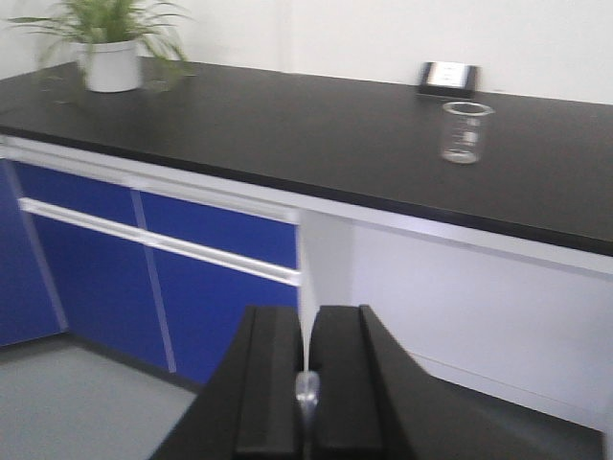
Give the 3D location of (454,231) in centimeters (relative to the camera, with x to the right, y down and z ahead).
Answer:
(22.6, 2.5, 72.6)

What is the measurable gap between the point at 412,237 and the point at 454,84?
42.5cm

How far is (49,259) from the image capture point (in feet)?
4.199

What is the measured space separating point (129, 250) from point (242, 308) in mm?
312

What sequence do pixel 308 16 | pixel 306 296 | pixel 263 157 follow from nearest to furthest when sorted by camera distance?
pixel 263 157 → pixel 306 296 → pixel 308 16

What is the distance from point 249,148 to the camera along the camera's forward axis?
945 millimetres

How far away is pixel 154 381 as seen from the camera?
135.0 centimetres

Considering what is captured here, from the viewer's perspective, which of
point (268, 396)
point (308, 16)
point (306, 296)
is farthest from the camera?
point (308, 16)

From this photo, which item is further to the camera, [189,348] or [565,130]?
[189,348]

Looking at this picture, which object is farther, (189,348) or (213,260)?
(189,348)

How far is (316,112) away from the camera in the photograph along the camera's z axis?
1143 mm

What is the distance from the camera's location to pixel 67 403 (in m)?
1.283

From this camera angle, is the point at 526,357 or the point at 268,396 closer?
the point at 268,396

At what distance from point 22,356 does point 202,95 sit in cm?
95.8

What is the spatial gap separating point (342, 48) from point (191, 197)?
0.728 meters

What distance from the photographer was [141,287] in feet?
3.788

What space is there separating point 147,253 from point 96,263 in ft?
0.643

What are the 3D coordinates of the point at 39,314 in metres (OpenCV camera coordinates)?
(-0.767, 0.286, 1.364)

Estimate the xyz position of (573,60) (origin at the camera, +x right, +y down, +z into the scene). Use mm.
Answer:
(667, -388, 1191)

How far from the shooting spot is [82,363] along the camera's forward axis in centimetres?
140.8

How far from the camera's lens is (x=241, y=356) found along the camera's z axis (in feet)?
0.305

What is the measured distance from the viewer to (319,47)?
1.432m

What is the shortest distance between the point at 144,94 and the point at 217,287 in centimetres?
59.4
